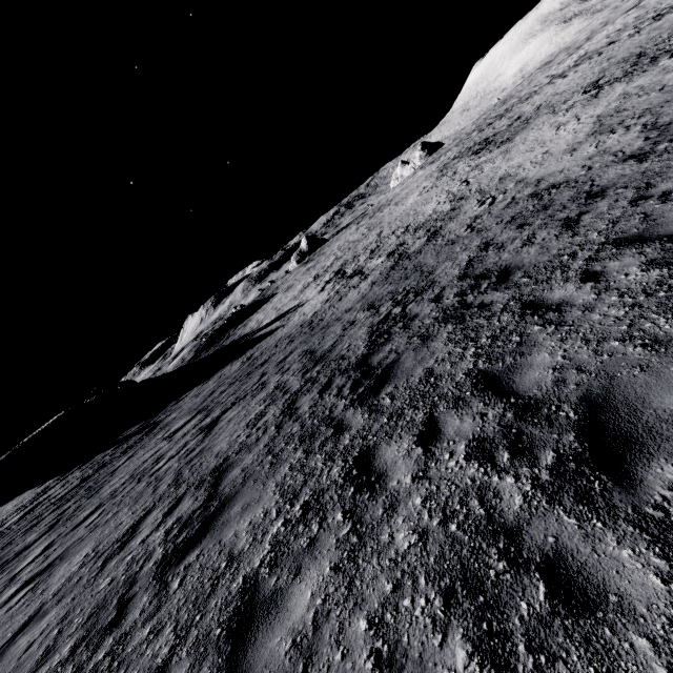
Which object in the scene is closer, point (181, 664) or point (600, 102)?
point (181, 664)

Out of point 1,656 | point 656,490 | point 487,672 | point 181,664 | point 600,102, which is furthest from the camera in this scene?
point 600,102

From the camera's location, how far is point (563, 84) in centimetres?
3469

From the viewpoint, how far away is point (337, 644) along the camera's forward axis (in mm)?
2824

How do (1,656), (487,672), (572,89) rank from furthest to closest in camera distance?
1. (572,89)
2. (1,656)
3. (487,672)

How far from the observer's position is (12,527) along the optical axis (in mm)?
14766

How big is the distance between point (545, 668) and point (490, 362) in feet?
12.5

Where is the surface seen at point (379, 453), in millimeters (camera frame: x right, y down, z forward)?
(608, 1674, 4805)

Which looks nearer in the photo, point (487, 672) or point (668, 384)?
point (487, 672)

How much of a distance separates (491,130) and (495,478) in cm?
5351

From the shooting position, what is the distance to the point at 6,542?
12.8 m

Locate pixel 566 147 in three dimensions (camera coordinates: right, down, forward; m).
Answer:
(10.74, -8.82, 15.73)

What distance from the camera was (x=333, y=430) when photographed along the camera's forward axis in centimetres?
618

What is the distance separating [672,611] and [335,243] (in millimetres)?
67868

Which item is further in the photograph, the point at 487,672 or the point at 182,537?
the point at 182,537

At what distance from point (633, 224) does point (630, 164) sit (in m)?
4.93

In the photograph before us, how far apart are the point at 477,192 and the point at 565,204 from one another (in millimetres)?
11214

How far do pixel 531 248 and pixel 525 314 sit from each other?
3.63m

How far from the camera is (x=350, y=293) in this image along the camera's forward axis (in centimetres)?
1906

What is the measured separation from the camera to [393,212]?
42.1 meters

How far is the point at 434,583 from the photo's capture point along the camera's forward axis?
282 cm

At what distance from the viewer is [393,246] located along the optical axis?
23.9 m

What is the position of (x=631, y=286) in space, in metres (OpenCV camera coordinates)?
(4.33, -0.73, 4.94)
